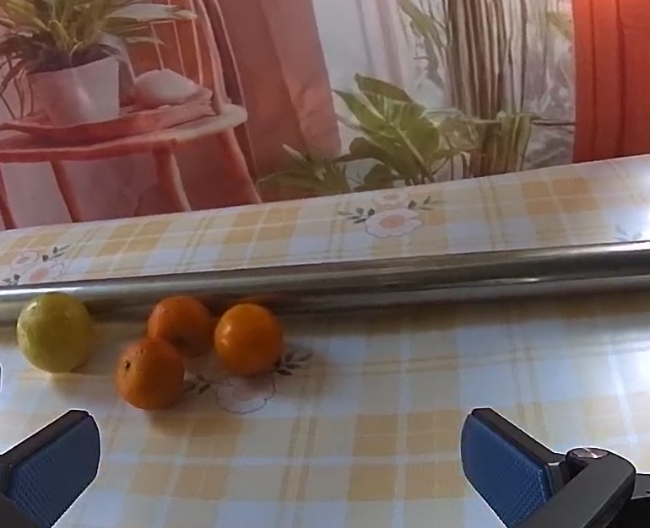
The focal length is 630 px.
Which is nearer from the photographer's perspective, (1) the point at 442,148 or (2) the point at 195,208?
(1) the point at 442,148

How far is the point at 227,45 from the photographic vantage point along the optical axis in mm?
706

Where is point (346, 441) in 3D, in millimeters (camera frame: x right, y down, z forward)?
(10, 81, 281)

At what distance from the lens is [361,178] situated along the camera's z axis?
0.784 meters

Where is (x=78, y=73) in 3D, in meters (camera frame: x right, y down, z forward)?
(-0.314, -0.247, 0.748)

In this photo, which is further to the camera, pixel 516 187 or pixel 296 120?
pixel 296 120

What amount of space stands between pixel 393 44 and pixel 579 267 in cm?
43.4

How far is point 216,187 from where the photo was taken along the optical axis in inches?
32.36

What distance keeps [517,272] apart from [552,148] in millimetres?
419

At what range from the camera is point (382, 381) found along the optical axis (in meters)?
0.308

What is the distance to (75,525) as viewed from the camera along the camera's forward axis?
0.860ft

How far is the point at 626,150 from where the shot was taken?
665mm

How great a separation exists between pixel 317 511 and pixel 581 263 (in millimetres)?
183

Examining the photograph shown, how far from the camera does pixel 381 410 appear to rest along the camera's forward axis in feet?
0.957

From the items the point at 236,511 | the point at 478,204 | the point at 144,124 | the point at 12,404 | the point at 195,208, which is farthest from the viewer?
the point at 195,208

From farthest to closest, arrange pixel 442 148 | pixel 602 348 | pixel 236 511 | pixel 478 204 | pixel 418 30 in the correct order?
1. pixel 442 148
2. pixel 418 30
3. pixel 478 204
4. pixel 602 348
5. pixel 236 511

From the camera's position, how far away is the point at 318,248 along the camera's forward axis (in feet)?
1.368

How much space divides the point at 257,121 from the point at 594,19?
416 millimetres

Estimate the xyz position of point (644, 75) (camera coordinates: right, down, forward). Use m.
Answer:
(0.354, -0.206, 0.611)

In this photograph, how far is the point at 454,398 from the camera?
289 mm

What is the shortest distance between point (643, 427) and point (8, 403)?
342mm

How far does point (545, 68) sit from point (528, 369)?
0.455 m
